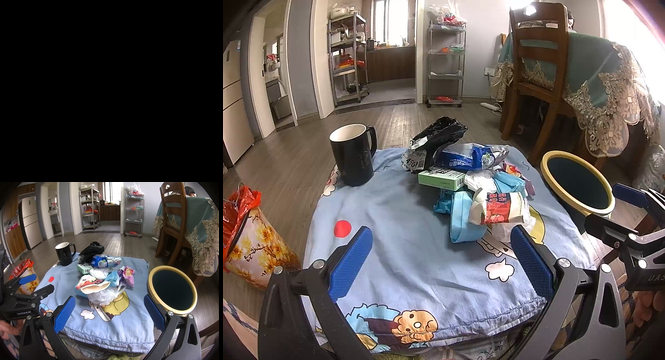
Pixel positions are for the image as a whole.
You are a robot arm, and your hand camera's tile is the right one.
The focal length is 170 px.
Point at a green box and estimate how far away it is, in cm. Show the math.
Location: (441, 179)
Opposite edges: (418, 173), (464, 183)
Size in pixels = sqrt((464 - 418)^2 + (183 - 173)^2) = 47 px
True size ≈ 7.6 cm
Depth = focal length * true size / size in pixels = 170 * 7.6 / 47 = 27.5 cm
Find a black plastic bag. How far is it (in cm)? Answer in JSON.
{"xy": [441, 133], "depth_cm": 28.8}
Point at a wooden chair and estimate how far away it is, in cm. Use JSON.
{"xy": [538, 53], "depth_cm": 55.4}
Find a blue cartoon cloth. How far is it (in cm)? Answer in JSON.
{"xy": [394, 222], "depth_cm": 27.6}
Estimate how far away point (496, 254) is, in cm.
23.7
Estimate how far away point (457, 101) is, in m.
1.55
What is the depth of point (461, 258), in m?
0.23
